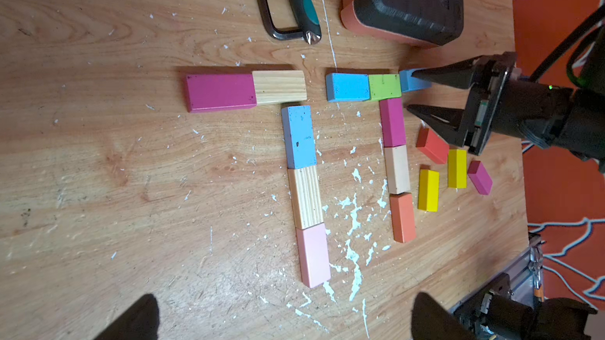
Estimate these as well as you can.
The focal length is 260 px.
[request] If the end effector should aim straight at the plain pale wood block at pixel (279, 85), what in-plane move is needed in cm? No need to be exact. Positive means right and down.
[reply] 0, -3
[request] If the end effector should aim straight at the blue block at pixel (295, 114), what in-plane move is needed in cm? No need to be exact. Use signs: + is right and down.
[reply] 1, 0
[request] Compute the depth of the plain pale wood block at pixel (279, 85) in camera coordinates. (Unit: cm) No need to be exact.
[reply] 26
